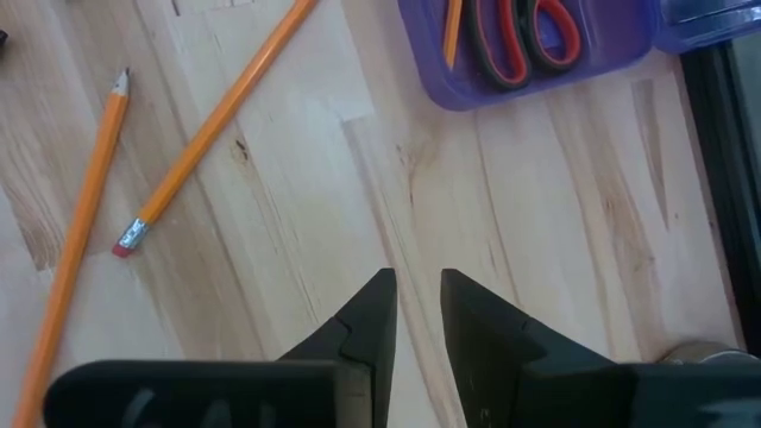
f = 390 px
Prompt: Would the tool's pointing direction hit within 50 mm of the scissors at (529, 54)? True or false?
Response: false

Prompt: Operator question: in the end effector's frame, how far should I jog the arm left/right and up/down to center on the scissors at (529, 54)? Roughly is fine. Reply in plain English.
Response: In the gripper frame, pointing the fingers straight at the scissors at (529, 54) calls for a shift of 8 cm to the right and 7 cm up.

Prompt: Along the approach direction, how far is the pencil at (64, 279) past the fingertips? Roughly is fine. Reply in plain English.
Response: The axial distance from the jaws to the pencil at (64, 279) is 6 cm.

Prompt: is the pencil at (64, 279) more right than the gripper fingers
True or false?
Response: false

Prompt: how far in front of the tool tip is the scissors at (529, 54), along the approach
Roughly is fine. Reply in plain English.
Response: Along where the gripper points, the separation between its tips and the scissors at (529, 54) is 15 cm.

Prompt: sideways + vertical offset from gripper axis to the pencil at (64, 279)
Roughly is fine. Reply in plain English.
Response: In the gripper's own frame, pointing the fingers straight at the pencil at (64, 279) calls for a shift of 15 cm to the left and 3 cm down.

